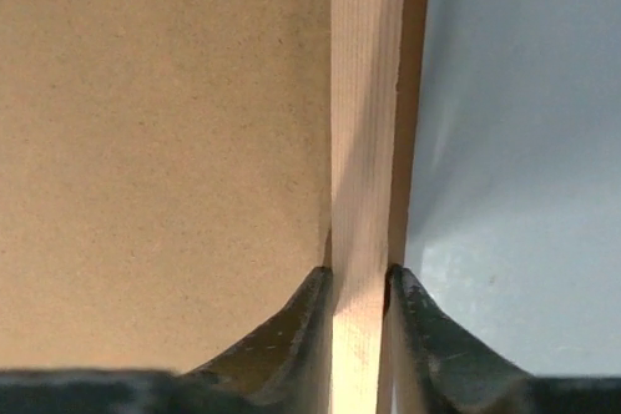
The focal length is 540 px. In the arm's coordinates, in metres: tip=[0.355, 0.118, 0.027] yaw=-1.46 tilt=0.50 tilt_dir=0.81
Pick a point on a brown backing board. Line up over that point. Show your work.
Brown backing board: pixel (82, 182)
Where the gripper would land: (363, 278)
Offset right in the picture: about -0.097 m
Offset up in the picture: about 0.013 m
Picture right, in the arm's axes = (cos(yaw), sin(yaw)) = (cos(-1.46), sin(-1.46)) = (0.111, -0.994)
Picture up, in the arm's axes = (-sin(yaw), cos(yaw)) = (0.994, 0.111)
Move = offset right * picture right + offset up * picture up = -0.097 * (0.111, -0.994) + 0.013 * (0.994, 0.111) = (0.002, 0.098) m
Goal = tip + move = (0.355, 0.118) + (0.002, 0.098) = (0.357, 0.216) m
Length of the move = sqrt(0.002^2 + 0.098^2) = 0.098 m
Lined up to begin with (within 0.02 m)? 0.098 >= 0.02, so no
